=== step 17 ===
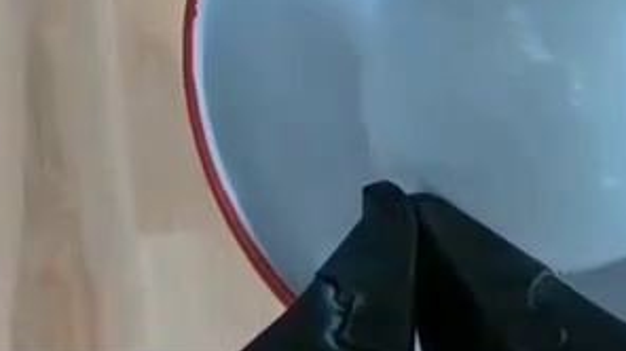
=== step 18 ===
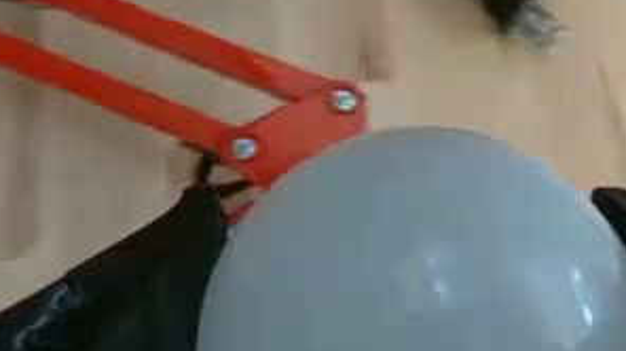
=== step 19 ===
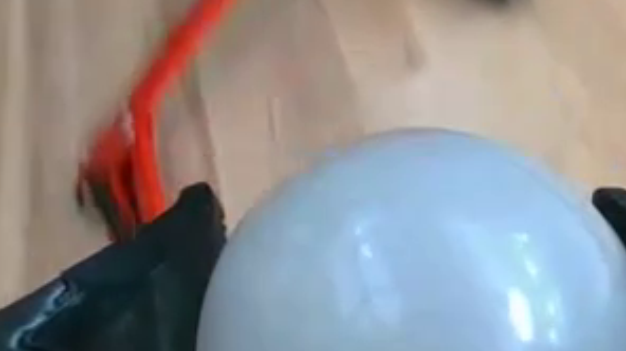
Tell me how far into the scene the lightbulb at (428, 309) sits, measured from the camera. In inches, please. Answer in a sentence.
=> It's roughly 3.0 inches from the lens.
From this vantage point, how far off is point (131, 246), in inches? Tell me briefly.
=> 3.3 inches from the camera.
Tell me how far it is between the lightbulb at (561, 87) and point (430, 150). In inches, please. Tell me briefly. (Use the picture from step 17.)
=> Best guess: 1.1 inches.
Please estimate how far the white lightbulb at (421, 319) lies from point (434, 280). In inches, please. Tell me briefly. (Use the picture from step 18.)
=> Somewhere around 0.2 inches.
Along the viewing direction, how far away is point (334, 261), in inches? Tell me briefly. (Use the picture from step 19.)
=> Depth: 3.1 inches.
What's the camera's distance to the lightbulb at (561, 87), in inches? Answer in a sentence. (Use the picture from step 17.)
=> I'd estimate 4.9 inches.
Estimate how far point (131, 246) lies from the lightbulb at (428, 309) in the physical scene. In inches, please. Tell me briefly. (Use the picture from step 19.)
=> Roughly 1.4 inches.
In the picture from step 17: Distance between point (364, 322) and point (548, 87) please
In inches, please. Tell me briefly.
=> Around 3.1 inches.
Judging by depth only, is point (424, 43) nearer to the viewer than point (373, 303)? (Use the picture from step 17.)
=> no
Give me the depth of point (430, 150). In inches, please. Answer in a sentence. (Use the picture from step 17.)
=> The depth is 5.3 inches.
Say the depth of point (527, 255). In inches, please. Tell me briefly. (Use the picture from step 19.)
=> Estimated at 3.1 inches.
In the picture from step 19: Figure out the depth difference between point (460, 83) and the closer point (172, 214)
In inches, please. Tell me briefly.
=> Roughly 10.0 inches.
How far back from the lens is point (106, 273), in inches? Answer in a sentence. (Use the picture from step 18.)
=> It's roughly 3.0 inches from the lens.
